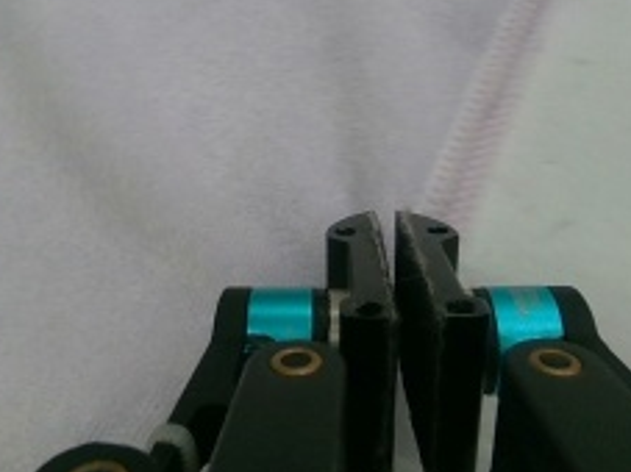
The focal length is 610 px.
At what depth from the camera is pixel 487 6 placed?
0.155 meters

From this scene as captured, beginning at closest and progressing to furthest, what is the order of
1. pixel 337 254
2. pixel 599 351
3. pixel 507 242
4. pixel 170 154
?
1. pixel 599 351
2. pixel 337 254
3. pixel 507 242
4. pixel 170 154

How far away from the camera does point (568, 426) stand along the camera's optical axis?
5.9 centimetres

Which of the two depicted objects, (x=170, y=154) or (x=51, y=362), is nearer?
(x=51, y=362)

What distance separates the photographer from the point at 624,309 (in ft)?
0.368

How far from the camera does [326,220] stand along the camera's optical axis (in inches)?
5.00

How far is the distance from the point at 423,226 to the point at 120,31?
0.399ft

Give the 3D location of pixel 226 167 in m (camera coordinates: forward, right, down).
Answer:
(0.140, -0.020, -0.016)

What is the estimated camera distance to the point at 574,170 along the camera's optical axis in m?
0.128

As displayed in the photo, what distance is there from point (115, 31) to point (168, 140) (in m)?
0.052

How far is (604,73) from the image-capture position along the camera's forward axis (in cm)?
14.1

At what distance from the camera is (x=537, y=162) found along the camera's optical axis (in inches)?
5.12

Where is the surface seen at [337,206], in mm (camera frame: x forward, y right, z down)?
(129, 5, -6)

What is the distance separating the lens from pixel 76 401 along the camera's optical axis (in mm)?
99

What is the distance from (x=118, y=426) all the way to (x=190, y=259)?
0.036m

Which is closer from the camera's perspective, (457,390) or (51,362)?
(457,390)

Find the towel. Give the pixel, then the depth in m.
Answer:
(82, 120), 0.156 m
